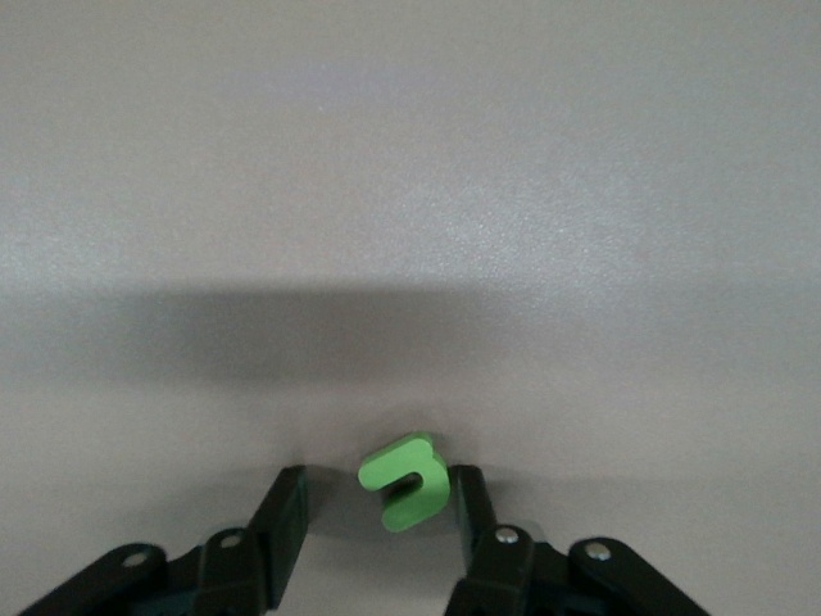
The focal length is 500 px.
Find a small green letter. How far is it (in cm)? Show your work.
Position in the image: (408, 456)
Endpoints: (387, 445), (427, 517)
Size in the image = sqrt((427 - 387)^2 + (517 - 445)^2) = 82 px
Physical size ≈ 2.4 cm
Depth = focal length * physical size / size in the image = 500 * 2.4 / 82 = 14.6 cm
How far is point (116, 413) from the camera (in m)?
0.151
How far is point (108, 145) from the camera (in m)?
0.146
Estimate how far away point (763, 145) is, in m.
0.145
